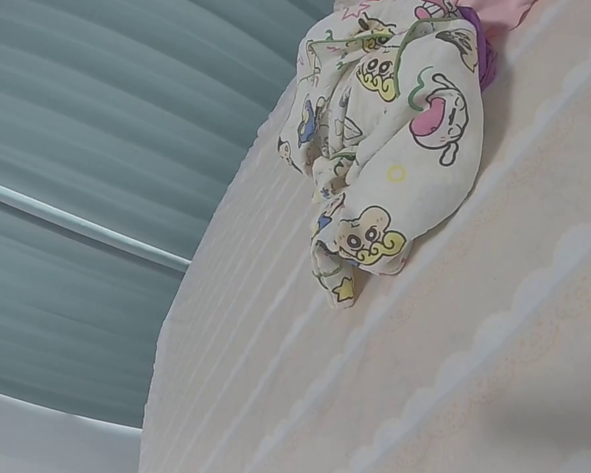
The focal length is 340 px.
From the lens, point 90,197 is about 1.59 metres away.
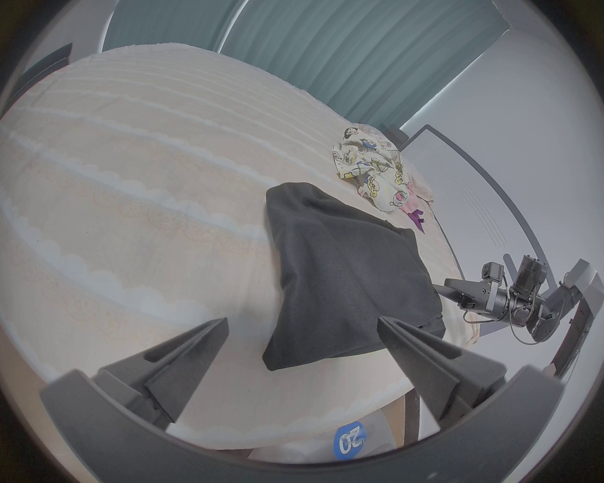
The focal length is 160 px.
From the lens, point 203,149 is about 0.15 metres away.
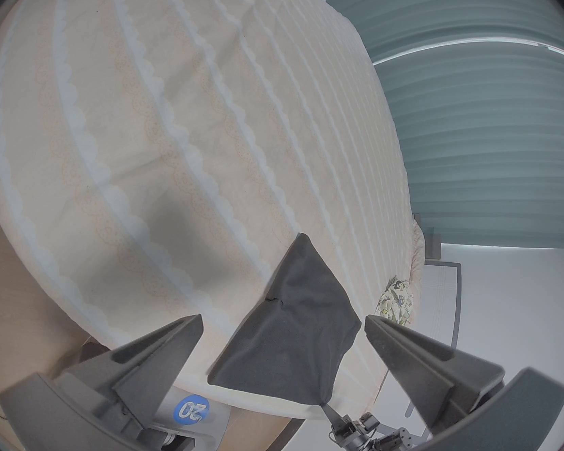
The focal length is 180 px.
From the lens, point 392,185 is about 0.73 metres away.
